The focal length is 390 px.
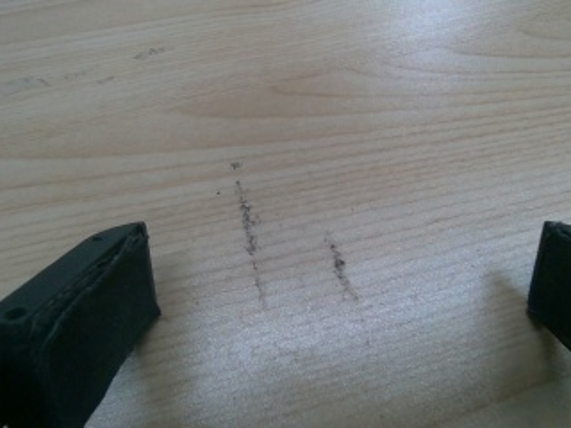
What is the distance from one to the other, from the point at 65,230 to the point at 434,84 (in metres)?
0.121

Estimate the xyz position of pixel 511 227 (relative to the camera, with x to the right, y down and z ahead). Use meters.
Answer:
(0.062, 0.004, 0.103)

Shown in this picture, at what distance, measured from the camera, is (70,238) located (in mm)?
107

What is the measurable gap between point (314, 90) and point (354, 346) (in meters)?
0.081

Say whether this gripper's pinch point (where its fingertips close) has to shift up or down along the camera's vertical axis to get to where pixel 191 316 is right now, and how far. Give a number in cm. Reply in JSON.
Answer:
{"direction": "down", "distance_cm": 1.8}

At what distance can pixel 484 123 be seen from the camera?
119 mm

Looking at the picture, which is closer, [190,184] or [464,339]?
[464,339]

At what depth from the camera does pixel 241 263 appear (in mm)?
102

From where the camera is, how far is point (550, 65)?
0.129 metres

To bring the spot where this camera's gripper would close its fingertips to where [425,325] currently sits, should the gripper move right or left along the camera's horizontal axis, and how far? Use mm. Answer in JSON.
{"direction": "right", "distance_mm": 20}

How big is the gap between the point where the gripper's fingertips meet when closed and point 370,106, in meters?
0.045

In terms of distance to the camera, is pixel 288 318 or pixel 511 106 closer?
pixel 288 318

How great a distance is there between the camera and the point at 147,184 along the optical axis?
0.372 ft

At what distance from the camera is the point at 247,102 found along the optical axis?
0.126m

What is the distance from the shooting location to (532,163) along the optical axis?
112mm

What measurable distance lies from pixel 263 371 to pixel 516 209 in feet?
0.265

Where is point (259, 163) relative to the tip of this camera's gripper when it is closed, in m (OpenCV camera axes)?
(-0.022, -0.023, 0.002)

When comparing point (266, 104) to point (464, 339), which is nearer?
point (464, 339)

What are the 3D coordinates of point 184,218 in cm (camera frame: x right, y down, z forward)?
(-2.8, 0.1, 10.8)

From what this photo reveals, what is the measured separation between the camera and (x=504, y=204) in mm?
106

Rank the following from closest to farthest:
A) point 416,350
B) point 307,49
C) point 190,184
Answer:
point 416,350, point 190,184, point 307,49

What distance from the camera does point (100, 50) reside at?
0.139 m

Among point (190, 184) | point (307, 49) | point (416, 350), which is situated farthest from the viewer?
point (307, 49)

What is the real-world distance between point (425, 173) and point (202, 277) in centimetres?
6.9

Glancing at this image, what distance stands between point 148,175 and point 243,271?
4.2 centimetres

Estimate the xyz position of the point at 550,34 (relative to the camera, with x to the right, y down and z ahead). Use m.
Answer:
(0.095, -0.065, 0.135)

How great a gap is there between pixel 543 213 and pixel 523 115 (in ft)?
0.115
